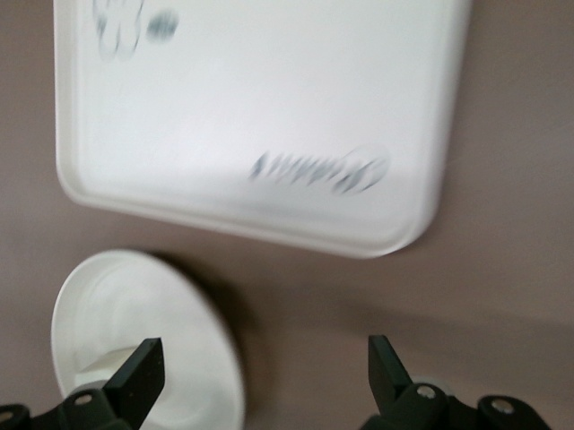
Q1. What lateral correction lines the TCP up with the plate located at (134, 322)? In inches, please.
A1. left 4.7 inches

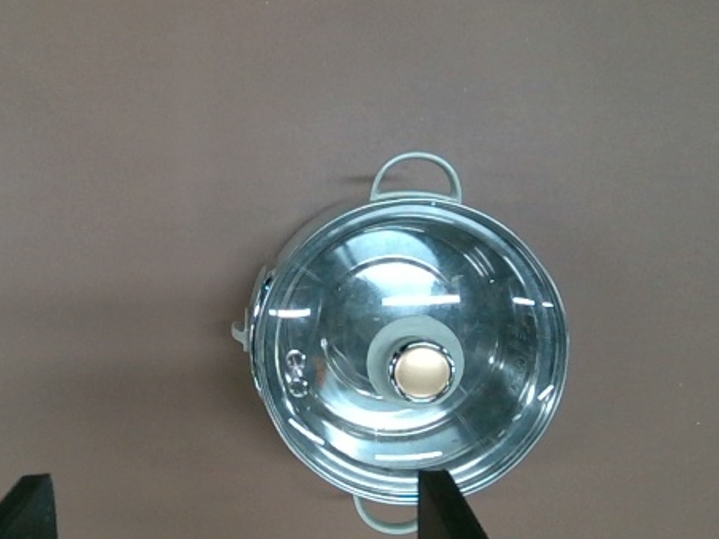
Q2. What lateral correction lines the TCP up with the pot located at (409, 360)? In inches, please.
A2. right 4.0 inches

